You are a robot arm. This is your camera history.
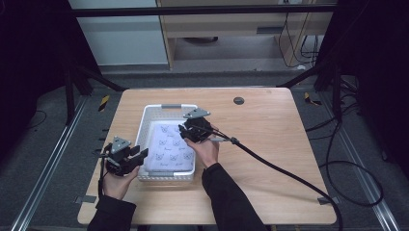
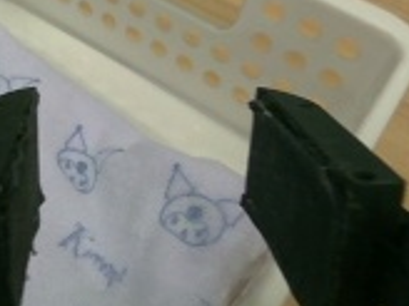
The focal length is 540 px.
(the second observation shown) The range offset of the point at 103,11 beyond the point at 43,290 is 3.5 in.
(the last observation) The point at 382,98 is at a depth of 6.8 in.
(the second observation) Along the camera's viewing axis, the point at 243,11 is 8.5 in out.
